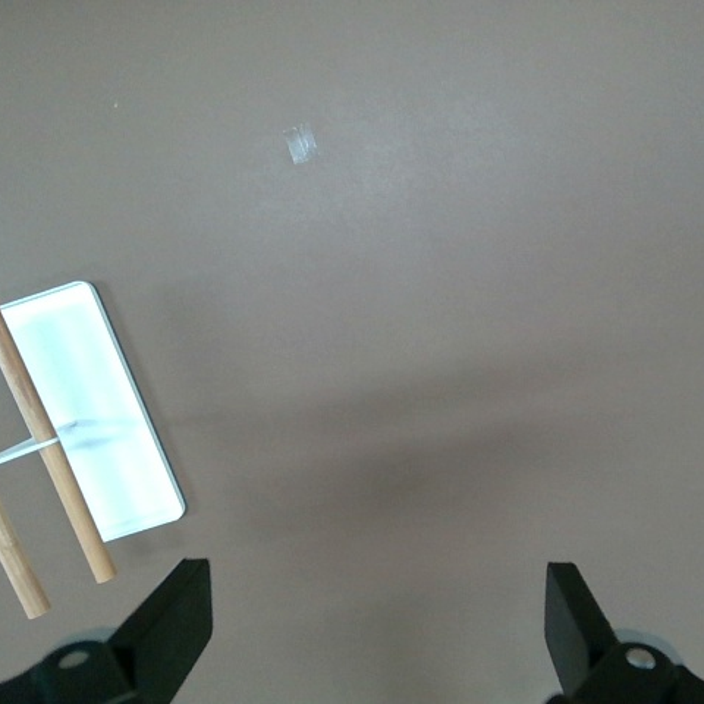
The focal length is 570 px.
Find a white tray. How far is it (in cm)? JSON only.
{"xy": [68, 345], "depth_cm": 52.1}
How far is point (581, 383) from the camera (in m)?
0.54
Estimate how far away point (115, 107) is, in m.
0.49
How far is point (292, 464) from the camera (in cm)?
54.8
